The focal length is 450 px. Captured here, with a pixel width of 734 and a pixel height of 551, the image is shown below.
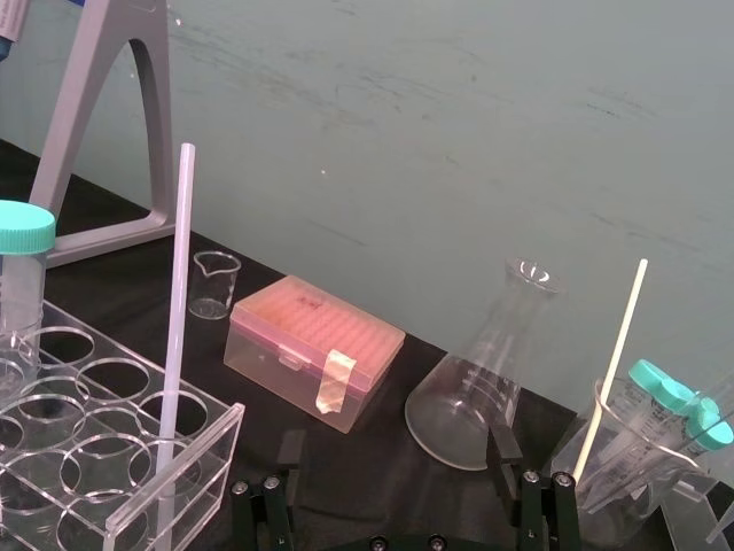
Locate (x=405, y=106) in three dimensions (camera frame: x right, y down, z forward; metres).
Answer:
(0.050, -0.259, 0.660)

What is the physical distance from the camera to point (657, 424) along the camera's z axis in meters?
0.28

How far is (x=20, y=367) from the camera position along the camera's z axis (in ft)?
0.70

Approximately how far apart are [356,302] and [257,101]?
371mm

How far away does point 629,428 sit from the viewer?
278mm

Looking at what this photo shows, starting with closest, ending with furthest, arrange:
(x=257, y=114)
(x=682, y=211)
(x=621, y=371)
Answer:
(x=682, y=211) < (x=621, y=371) < (x=257, y=114)

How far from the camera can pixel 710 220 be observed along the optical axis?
0.58 metres

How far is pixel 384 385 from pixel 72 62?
35.0 centimetres

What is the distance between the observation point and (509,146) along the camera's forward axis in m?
0.63

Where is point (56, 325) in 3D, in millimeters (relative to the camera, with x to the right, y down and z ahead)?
(-164, 22, 233)

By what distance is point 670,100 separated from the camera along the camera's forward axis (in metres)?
0.55

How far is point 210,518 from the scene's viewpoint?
0.24 meters

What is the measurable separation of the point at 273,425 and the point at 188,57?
0.69m

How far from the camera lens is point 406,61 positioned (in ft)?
2.10

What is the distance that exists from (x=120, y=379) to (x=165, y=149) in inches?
9.62

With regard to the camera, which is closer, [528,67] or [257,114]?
[528,67]

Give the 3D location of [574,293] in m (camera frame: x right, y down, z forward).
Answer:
(0.298, 0.015, 0.663)

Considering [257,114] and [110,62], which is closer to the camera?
[110,62]

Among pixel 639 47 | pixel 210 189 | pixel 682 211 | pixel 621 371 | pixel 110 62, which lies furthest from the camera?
pixel 210 189

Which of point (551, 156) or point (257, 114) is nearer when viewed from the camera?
point (551, 156)

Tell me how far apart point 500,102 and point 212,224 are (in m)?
0.54

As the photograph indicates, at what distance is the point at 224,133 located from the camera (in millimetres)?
773

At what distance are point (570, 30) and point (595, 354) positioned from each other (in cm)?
45.0
